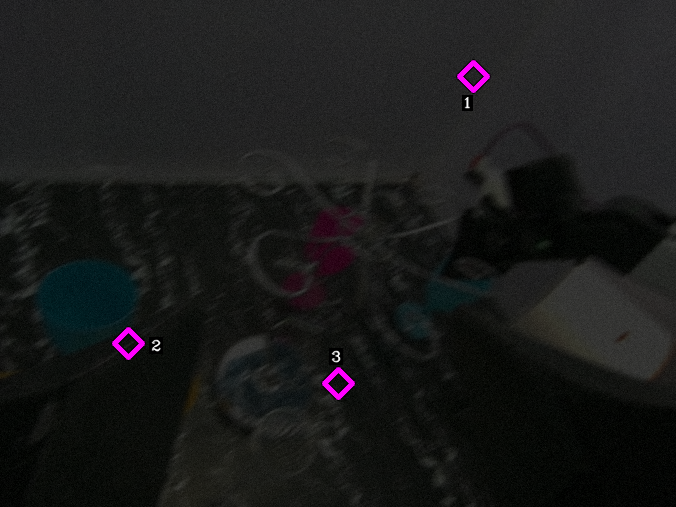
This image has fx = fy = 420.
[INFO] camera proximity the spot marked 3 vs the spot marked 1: The spot marked 3
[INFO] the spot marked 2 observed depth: 100 millimeters
